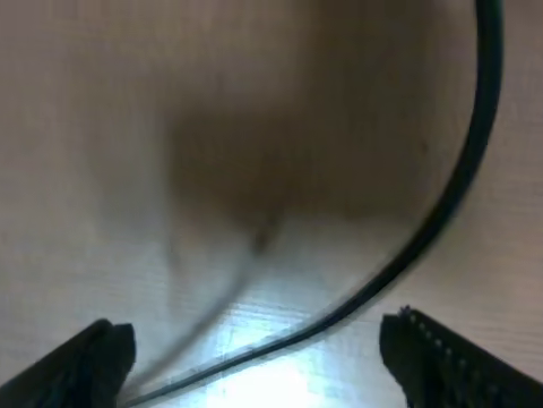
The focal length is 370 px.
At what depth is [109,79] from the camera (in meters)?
0.126

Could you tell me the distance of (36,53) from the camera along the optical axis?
12.5cm

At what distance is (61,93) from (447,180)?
139 millimetres

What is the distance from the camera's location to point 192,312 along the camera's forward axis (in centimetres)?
13.4

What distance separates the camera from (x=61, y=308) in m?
0.133

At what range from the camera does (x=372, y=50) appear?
0.415 feet

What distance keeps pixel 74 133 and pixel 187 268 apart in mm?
63

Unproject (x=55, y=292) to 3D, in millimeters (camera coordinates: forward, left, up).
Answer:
(133, 80, -33)

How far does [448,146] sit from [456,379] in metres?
0.083

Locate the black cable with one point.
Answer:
[483, 113]

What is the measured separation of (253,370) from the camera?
136mm

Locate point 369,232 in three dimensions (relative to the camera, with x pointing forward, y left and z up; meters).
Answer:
(0.132, -0.035, -0.010)

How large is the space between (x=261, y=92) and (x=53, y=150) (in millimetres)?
77

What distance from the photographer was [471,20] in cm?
12.6

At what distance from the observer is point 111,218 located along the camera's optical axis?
130 mm
